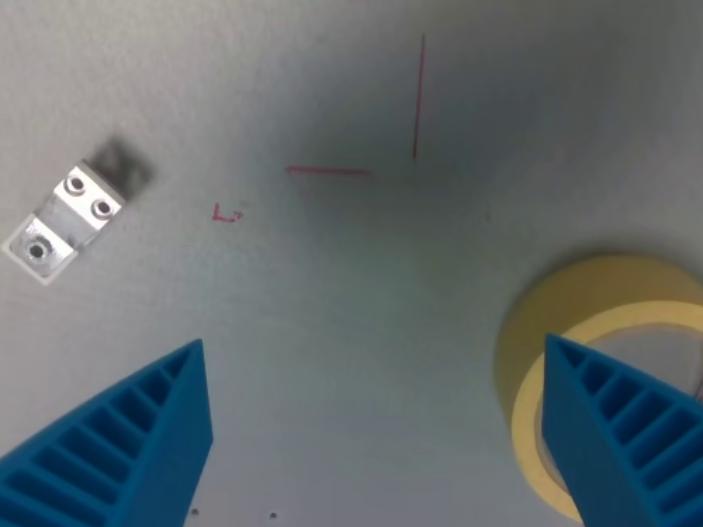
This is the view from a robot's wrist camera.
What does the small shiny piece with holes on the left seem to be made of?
It seems to be made of silvery metal, perhaps aluminium.

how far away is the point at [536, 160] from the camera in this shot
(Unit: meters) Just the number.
0.329

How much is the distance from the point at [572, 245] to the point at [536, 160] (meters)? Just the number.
0.038

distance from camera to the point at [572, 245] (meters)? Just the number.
0.339

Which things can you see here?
A tape roll, a small metal bracket, red marks, a grey surface and blue gripper fingers.

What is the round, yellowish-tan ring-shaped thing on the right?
It looks like a roll of masking tape.

